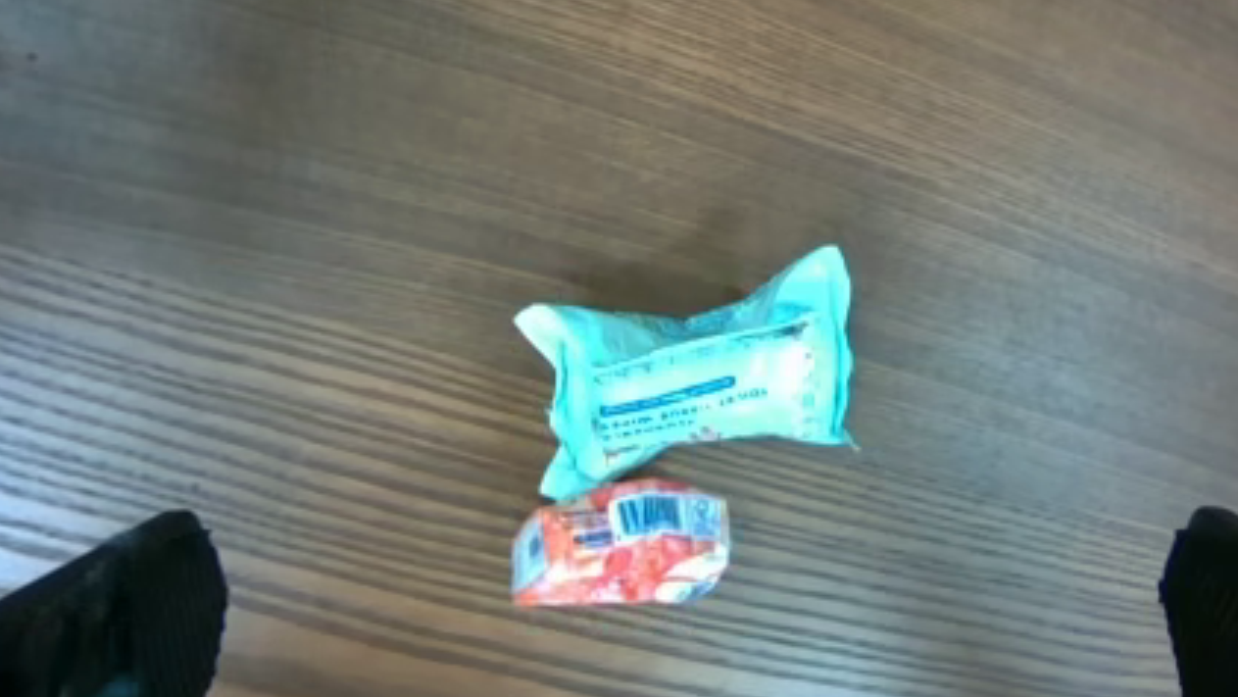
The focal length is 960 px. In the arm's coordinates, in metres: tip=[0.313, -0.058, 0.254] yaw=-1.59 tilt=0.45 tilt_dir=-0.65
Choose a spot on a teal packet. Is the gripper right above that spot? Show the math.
Teal packet: at (733, 372)
Where the gripper would land: (499, 248)
Error right in the picture ~ 0.077 m
Error up in the picture ~ -0.041 m
Picture right, in the arm's axes = (cos(yaw), sin(yaw)) = (cos(-1.59), sin(-1.59)) = (-0.019, -1.000)
Picture up, in the arm's axes = (-sin(yaw), cos(yaw)) = (1.000, -0.019)
Move = error right * picture right + error up * picture up = 0.077 * (-0.019, -1.000) + (-0.041) * (1.000, -0.019) = (-0.042, -0.076) m
Goal = tip + move = (0.313, -0.058) + (-0.042, -0.076) = (0.271, -0.134) m
Distance to move = sqrt((-0.042)**2 + (-0.076)**2) = 0.087 m
Lined up (within 0.02 m)? 0.087 >= 0.02, so no
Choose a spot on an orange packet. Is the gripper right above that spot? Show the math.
Orange packet: at (627, 545)
Where the gripper would land: (499, 248)
Error right in the picture ~ 0.039 m
Error up in the picture ~ -0.099 m
Picture right, in the arm's axes = (cos(yaw), sin(yaw)) = (cos(-1.59), sin(-1.59)) = (-0.019, -1.000)
Picture up, in the arm's axes = (-sin(yaw), cos(yaw)) = (1.000, -0.019)
Move = error right * picture right + error up * picture up = 0.039 * (-0.019, -1.000) + (-0.099) * (1.000, -0.019) = (-0.100, -0.037) m
Goal = tip + move = (0.313, -0.058) + (-0.100, -0.037) = (0.213, -0.095) m
Distance to move = sqrt((-0.100)**2 + (-0.037)**2) = 0.107 m
Lined up (within 0.02 m)? 0.107 >= 0.02, so no
